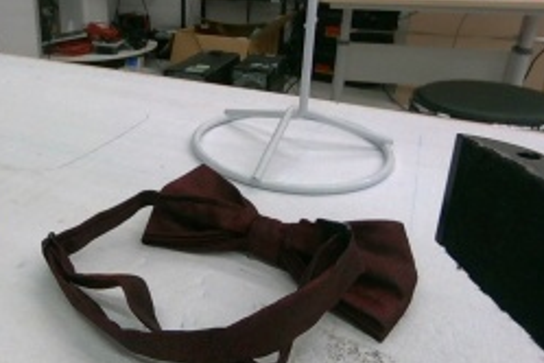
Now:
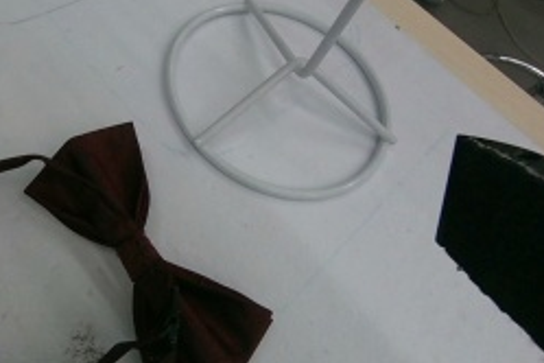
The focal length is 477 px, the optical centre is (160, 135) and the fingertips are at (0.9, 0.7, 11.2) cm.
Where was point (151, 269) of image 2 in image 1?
[289, 230]
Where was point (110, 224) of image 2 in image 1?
[231, 219]
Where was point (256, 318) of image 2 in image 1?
[395, 229]
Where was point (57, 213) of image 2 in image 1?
[179, 243]
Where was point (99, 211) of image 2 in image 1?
[217, 214]
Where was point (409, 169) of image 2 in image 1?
[416, 156]
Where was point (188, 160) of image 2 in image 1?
[257, 194]
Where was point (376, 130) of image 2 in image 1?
[374, 144]
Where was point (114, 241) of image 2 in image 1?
[243, 230]
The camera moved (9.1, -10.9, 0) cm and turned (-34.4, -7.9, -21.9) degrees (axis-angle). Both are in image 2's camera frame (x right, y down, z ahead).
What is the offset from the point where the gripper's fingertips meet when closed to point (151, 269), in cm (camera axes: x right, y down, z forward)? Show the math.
Same point in image 1: (289, 230)
Lens distortion: small
Without the rotation = (289, 230) rotated by (34.4, 7.9, 21.9) degrees = (377, -3)
Disparity in y = -3 − 269 = -272 px
Pixels from centre = -3 − 135 = -138 px
Depth = (focal length × move down − pixels from centre × move ahead) ÷ disparity = (477 × (-10.9) − (-138) × 0) ÷ (-272) = (-5199.3 − 0) ÷ (-272) = -5199.3 ÷ (-272) = 19.1 cm
Right of the camera = (x − centre x) × depth ÷ focal length = (151 − 160) × 19.1 ÷ 477 = -0.4 cm
Down from the camera = (y − centre y) × depth ÷ focal length = (269 − 135) × 19.1 ÷ 477 = 5.4 cm
From the fingertips = (right, down, depth) − fingertips = (-0.4, 5.4, 19.1) − (0.9, 0.7, 11.2) = (-1.3, 4.7, 7.9) cm
Between the fingers? no
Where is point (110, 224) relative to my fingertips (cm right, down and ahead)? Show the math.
Same point in image 1: (231, 219)
Lens distortion: small
Without the rotation = (231, 219) rotated by (34.4, 7.9, 21.9) degrees = (326, -38)
Disparity in y = -38 − 224 = -262 px
Pixels from centre = -38 − 135 = -173 px
Depth = (focal length × move down − pixels from centre × move ahead) ÷ disparity = (477 × (-10.9) − (-173) × 0) ÷ (-262) = (-5199.3 − 0) ÷ (-262) = -5199.3 ÷ (-262) = 19.8 cm
Right of the camera = (x − centre x) × depth ÷ focal length = (110 − 160) × 19.8 ÷ 477 = -2.1 cm
Down from the camera = (y − centre y) × depth ÷ focal length = (224 − 135) × 19.8 ÷ 477 = 3.7 cm
From the fingertips = (right, down, depth) − fingertips = (-2.1, 3.7, 19.8) − (0.9, 0.7, 11.2) = (-3.0, 3.0, 8.6) cm
Between the fingers? no
